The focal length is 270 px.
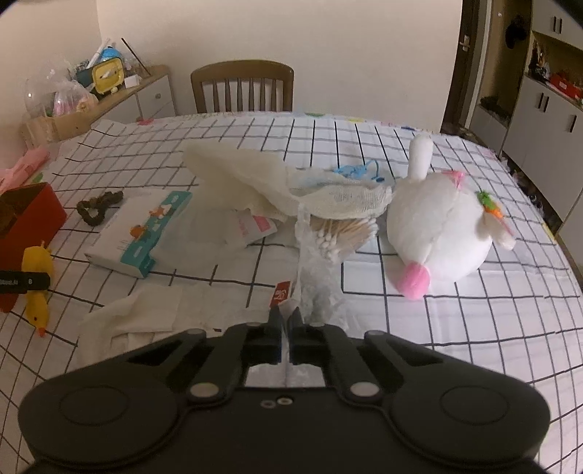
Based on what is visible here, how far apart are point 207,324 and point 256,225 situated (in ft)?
0.361

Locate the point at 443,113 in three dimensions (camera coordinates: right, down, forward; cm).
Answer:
(77.0, -65.9, 104.0)

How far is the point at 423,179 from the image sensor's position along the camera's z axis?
0.208 metres

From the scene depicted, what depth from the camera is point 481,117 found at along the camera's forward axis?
2007 mm

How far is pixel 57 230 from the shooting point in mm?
292

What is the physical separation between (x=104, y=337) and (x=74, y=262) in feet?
0.454

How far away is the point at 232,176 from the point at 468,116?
3.085 m

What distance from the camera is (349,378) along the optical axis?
61 mm

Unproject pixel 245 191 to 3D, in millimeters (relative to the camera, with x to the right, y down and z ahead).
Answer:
(-40, -57, 269)

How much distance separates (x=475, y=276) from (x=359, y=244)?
0.438ft

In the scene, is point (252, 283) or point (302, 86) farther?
point (302, 86)

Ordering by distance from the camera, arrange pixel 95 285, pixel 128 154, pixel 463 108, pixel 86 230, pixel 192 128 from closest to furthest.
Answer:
1. pixel 95 285
2. pixel 86 230
3. pixel 128 154
4. pixel 192 128
5. pixel 463 108

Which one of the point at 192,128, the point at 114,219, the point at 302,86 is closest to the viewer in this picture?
the point at 114,219

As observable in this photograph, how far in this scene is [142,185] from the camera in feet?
1.147

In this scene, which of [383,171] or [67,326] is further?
[383,171]

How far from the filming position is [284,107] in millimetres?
959

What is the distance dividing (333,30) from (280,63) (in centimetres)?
29.5

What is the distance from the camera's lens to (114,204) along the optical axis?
309 millimetres

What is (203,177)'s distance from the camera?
279 mm

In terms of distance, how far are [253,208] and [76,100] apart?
2.809ft

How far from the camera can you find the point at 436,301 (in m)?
0.217

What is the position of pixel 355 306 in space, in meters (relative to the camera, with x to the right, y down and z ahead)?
(0.058, 0.048, 0.218)

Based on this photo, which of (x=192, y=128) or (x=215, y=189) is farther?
(x=192, y=128)
